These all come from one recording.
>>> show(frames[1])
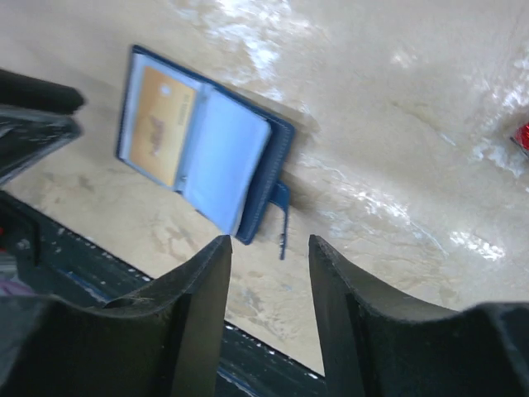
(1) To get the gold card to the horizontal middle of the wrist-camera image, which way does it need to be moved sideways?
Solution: right
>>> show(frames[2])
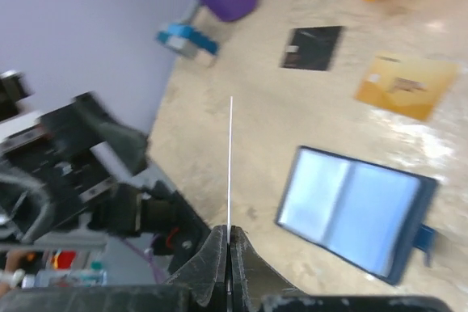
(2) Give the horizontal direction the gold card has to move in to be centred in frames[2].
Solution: left
